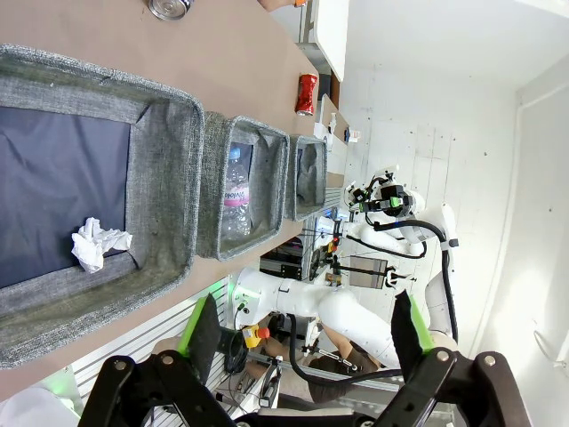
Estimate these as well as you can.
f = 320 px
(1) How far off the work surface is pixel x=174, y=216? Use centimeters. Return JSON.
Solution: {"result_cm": 5.1}
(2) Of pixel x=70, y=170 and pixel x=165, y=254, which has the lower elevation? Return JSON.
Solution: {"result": "pixel x=70, y=170"}
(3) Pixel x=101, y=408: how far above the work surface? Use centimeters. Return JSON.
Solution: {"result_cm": 23.9}
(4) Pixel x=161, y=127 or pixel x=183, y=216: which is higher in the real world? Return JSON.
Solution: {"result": "pixel x=183, y=216"}
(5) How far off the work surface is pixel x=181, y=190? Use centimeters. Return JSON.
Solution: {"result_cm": 6.1}
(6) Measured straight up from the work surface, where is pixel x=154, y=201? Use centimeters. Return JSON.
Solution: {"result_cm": 1.6}
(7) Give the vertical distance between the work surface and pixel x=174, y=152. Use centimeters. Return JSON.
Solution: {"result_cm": 4.8}
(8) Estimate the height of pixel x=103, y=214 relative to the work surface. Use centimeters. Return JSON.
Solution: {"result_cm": 0.0}
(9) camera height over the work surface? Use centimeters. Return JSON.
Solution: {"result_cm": 30.0}
